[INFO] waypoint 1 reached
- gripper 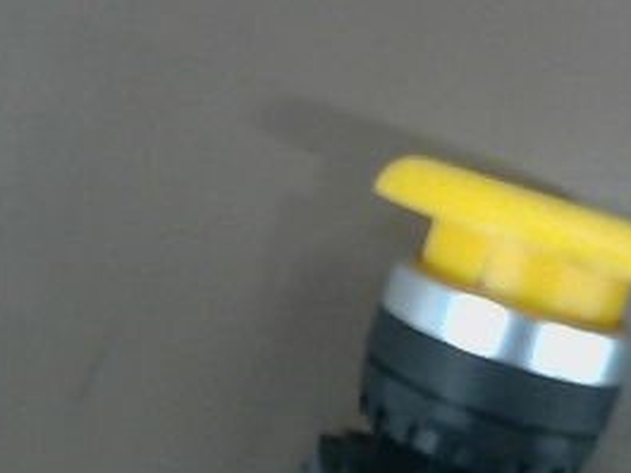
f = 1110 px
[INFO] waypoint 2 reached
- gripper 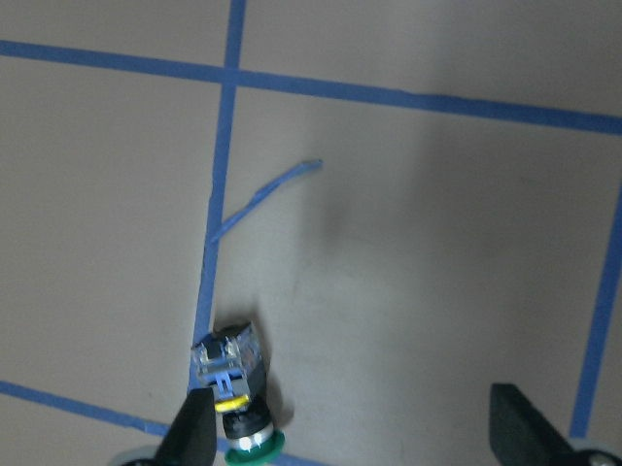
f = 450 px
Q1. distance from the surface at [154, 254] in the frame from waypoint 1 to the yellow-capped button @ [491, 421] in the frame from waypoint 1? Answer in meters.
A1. 0.050 m

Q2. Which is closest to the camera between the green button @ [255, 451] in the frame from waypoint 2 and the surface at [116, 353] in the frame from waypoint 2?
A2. The green button @ [255, 451] in the frame from waypoint 2

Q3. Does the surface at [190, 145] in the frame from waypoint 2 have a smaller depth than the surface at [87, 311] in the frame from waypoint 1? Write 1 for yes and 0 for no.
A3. 0

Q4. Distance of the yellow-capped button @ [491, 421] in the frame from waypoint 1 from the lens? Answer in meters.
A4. 0.117 m

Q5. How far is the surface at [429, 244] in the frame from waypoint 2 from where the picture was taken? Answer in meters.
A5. 0.271 m

